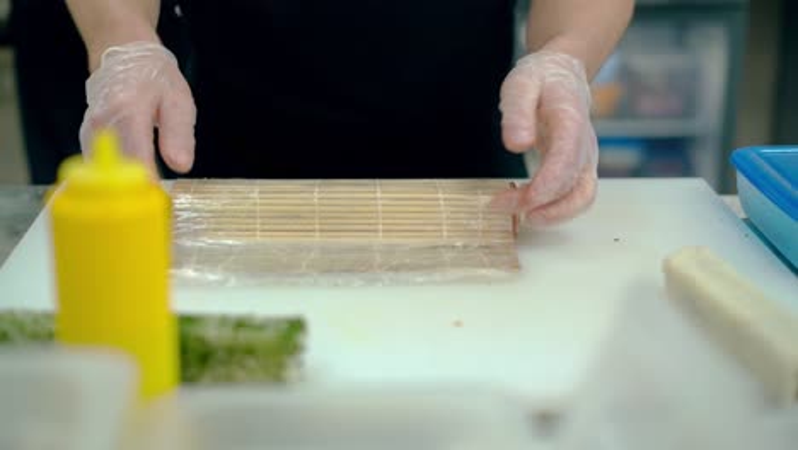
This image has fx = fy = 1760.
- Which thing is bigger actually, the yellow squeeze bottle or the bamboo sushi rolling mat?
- The bamboo sushi rolling mat.
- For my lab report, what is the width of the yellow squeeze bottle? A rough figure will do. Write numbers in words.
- Seven centimetres.
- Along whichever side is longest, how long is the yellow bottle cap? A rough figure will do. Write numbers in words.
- Five centimetres.
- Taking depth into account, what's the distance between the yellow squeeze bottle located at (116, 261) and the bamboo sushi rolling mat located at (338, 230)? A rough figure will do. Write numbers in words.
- Forty-nine centimetres.
